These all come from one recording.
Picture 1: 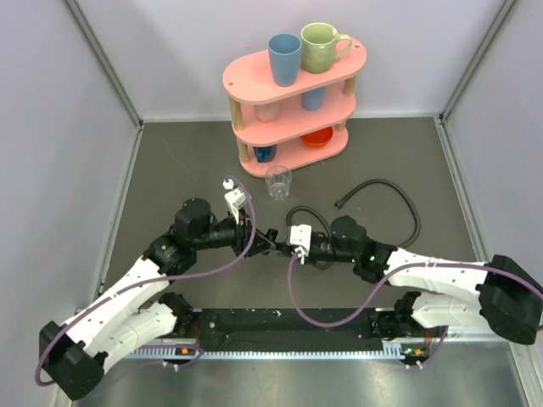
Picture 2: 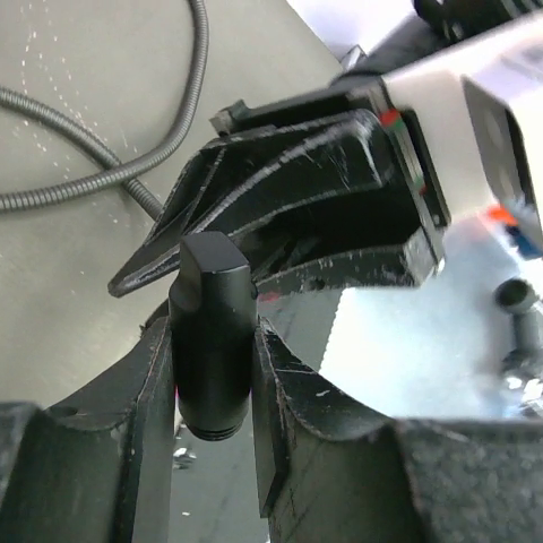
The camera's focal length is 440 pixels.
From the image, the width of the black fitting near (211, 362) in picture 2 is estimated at 0.9 inches.
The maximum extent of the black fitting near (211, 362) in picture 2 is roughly 2.5 inches.
